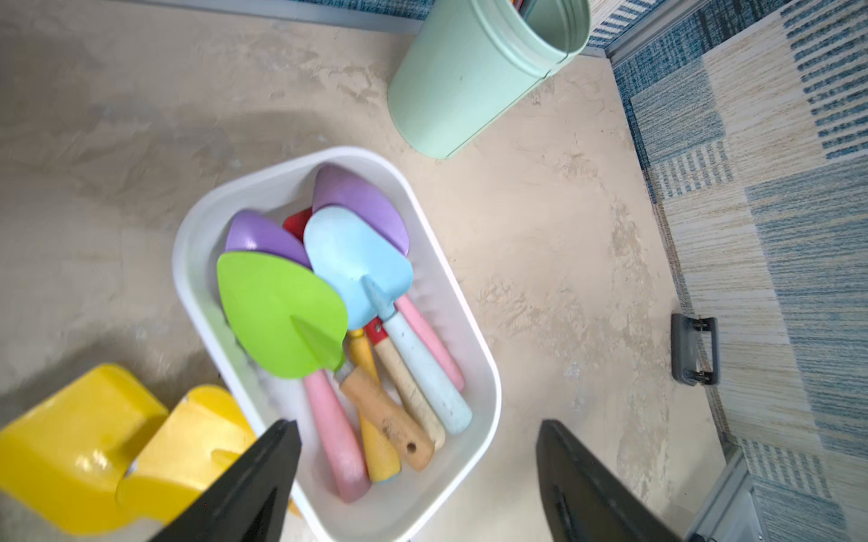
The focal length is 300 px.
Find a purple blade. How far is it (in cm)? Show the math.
Location: (362, 197)
Opposite edges: (315, 184), (405, 225)
Size in the image = sqrt((405 - 315)^2 + (225 - 184)^2) = 99 px
True size ≈ 7.4 cm
Distance from the camera = focal length * true size / size in the image = 300 * 7.4 / 99 = 22.4 cm
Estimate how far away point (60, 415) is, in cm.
16.6
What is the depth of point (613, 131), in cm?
52.4
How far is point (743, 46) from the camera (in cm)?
45.7
